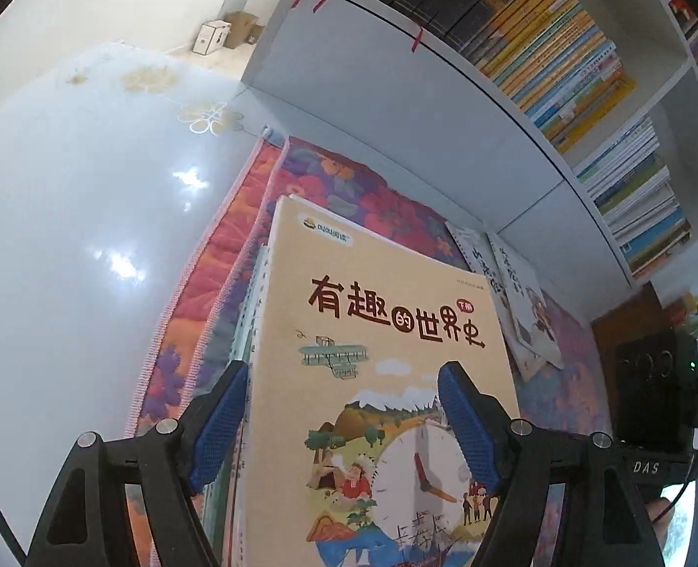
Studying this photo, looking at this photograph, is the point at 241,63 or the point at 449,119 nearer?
the point at 449,119

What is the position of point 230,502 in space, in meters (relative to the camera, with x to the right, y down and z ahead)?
(-0.044, 0.083, 0.087)

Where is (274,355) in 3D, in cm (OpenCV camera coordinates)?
(-3.0, 2.9, 11.8)

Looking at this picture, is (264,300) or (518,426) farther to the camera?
(264,300)

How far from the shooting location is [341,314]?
0.14m

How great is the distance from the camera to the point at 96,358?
0.12 metres

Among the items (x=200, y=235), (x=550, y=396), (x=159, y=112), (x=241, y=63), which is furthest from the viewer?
(x=241, y=63)

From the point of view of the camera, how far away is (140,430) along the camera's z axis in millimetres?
116

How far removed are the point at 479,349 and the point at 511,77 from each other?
410 millimetres

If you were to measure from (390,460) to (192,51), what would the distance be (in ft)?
8.86

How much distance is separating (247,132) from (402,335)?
26.4 cm

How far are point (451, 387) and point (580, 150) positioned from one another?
0.53 m

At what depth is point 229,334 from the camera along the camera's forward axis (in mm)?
169

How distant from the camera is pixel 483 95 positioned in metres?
0.33

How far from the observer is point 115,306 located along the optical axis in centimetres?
14.0

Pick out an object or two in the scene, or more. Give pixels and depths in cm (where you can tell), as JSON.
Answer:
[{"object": "bookshelf", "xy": [570, 78]}, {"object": "tan picture book", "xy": [377, 400], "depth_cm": 13.2}]

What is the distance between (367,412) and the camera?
0.13 m

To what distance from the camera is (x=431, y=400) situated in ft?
0.48
